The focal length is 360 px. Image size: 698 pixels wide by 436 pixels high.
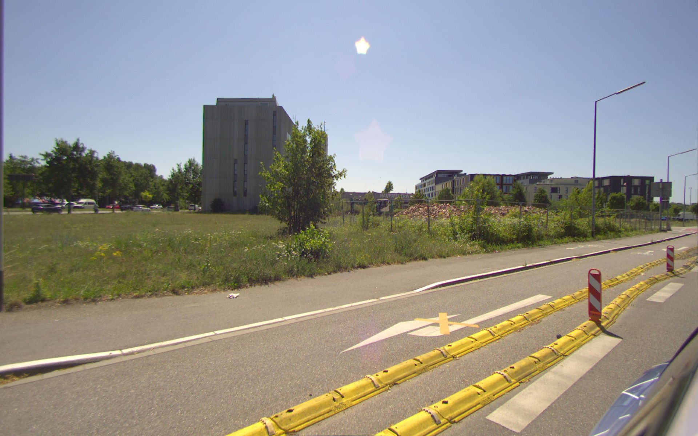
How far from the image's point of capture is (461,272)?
29.1 ft

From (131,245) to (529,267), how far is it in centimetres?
1175

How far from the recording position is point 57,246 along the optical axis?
1128 cm

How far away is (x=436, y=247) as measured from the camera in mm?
12047

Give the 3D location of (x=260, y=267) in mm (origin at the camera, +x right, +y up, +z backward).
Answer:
(-1763, -1098, -7593)

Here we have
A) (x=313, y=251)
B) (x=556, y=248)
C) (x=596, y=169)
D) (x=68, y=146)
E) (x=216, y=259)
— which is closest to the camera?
(x=216, y=259)

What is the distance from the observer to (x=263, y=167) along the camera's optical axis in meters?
17.0

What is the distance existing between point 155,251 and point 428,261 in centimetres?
780

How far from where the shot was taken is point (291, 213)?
53.8 ft

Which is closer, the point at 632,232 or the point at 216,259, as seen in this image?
the point at 216,259

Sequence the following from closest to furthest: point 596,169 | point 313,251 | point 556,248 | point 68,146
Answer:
point 313,251 < point 556,248 < point 596,169 < point 68,146

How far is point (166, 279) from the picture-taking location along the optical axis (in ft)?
22.4

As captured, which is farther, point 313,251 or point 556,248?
point 556,248

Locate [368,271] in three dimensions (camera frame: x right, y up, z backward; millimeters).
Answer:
(601, -1350, -8837)

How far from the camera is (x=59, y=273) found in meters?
6.61

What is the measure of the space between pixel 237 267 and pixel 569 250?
13.9m

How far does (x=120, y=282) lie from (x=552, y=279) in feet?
29.6

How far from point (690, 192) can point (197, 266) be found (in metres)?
81.1

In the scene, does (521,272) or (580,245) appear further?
(580,245)

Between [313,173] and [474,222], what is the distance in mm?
7539

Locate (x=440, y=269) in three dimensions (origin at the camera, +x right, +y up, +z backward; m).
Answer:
(2.45, -1.37, -9.20)

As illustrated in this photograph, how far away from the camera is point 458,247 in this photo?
41.6ft

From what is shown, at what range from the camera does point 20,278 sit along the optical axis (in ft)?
20.4
